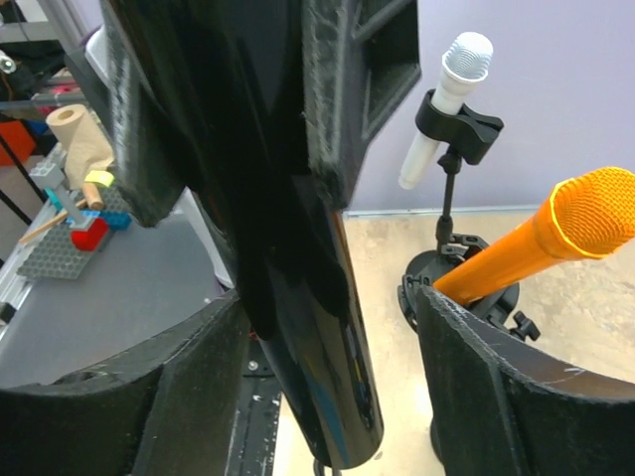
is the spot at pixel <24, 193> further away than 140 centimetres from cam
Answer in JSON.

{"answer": true}

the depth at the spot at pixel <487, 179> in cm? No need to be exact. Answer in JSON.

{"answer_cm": 83}

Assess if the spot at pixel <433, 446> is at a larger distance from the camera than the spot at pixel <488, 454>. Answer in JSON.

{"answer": true}

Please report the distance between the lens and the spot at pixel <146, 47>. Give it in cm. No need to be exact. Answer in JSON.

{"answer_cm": 9}

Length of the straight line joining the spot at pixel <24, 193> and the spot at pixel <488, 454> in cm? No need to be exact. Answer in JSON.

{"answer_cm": 229}

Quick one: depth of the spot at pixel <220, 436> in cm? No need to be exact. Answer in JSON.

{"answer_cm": 11}

